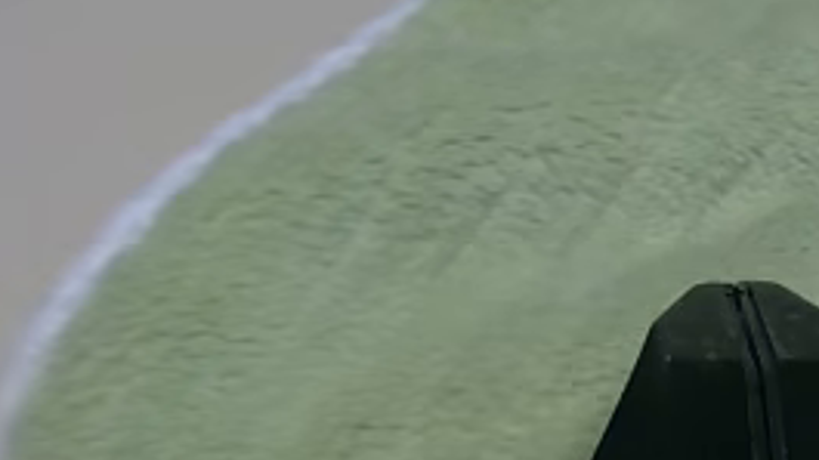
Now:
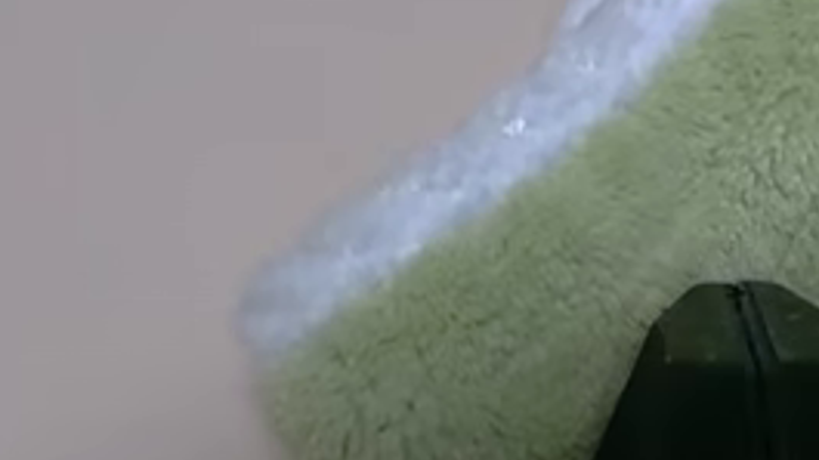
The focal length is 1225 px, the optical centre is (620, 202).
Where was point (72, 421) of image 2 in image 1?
out of view
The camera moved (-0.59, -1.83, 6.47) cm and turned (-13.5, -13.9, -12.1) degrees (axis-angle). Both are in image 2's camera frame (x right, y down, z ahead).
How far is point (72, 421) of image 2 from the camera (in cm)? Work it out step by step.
Same point in image 1: out of view, so can't triangulate
Depth ≈ 14.7 cm
